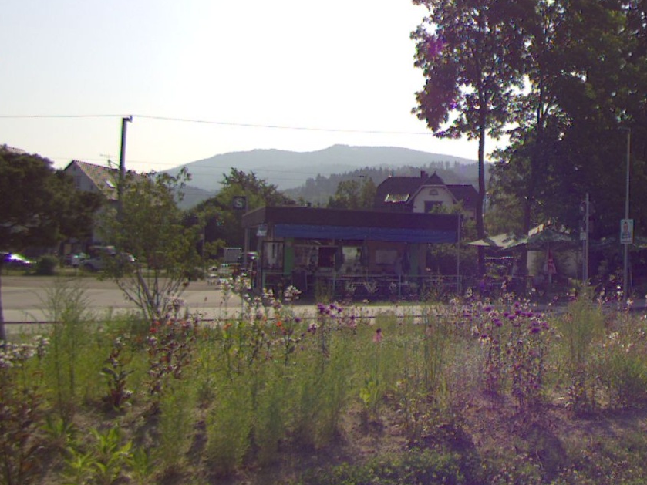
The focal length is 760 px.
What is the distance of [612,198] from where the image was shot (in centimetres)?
3164

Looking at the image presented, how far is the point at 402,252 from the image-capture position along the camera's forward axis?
31.8 meters

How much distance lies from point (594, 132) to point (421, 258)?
10519 mm

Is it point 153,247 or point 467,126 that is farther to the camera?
point 467,126

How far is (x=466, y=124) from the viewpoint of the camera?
37336mm

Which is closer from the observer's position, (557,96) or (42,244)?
(42,244)

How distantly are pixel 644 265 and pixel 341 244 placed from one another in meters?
19.6

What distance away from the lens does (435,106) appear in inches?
1411

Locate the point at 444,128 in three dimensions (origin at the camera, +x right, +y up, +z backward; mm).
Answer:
(6124, 5570, -37999)

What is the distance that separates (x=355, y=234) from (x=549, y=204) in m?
10.1

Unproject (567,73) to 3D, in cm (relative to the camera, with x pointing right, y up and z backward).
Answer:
(1111, 745, -3317)

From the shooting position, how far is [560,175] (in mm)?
33766

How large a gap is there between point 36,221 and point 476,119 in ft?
103

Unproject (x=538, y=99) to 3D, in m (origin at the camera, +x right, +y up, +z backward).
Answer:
(10.69, 6.87, -36.52)

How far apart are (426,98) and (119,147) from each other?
83.3 feet

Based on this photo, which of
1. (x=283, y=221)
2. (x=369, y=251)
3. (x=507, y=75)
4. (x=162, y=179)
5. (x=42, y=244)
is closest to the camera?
(x=42, y=244)

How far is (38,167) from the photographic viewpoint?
300 inches

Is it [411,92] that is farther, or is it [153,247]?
[411,92]

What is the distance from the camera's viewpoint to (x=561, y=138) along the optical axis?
3329 cm

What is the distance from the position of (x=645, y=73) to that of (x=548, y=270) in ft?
34.4

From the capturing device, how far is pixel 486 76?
118 ft

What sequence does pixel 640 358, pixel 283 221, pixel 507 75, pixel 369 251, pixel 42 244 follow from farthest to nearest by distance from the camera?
pixel 507 75
pixel 369 251
pixel 283 221
pixel 42 244
pixel 640 358

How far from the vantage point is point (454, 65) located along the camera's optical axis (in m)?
36.1
